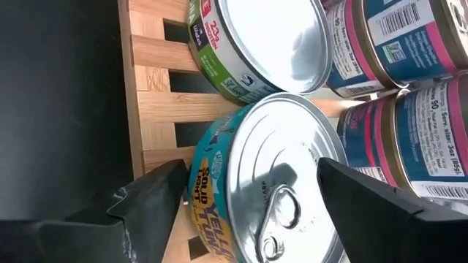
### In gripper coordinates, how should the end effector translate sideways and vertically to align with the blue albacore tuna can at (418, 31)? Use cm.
10.2 cm right / 6.2 cm up

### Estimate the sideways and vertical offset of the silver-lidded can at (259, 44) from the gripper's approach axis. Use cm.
0.2 cm right / 5.5 cm up

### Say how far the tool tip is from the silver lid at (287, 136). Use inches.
0.9 in

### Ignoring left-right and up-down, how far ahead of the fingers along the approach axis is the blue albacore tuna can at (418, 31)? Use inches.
2.4 in

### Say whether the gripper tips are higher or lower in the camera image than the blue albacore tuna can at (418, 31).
lower

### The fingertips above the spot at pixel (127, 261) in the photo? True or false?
true

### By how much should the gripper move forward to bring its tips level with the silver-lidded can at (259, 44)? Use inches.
0.8 in

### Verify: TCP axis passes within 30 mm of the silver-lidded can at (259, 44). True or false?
false

